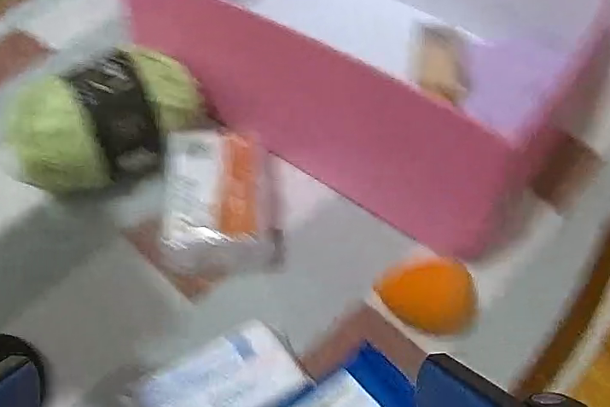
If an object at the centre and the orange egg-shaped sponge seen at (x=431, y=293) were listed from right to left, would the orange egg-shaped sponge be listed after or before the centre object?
before
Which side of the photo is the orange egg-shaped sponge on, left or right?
right
